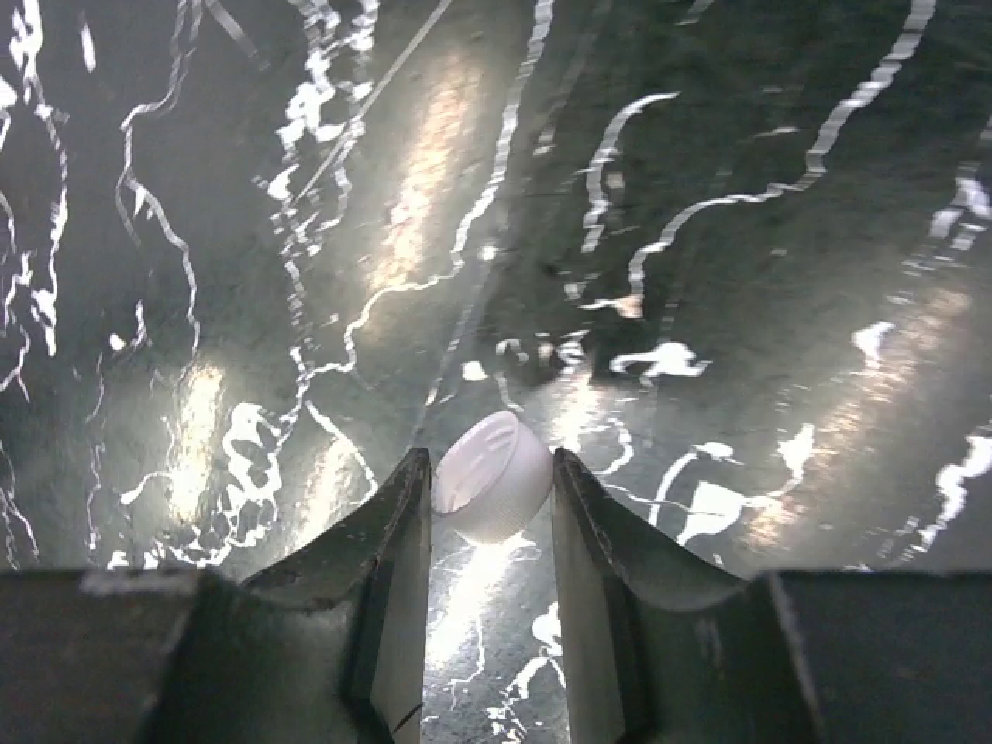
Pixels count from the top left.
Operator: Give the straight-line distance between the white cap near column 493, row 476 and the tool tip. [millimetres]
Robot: 17 mm
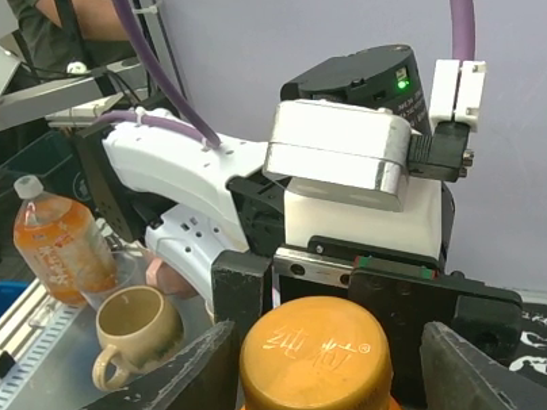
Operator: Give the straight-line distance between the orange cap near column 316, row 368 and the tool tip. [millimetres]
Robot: 20 mm
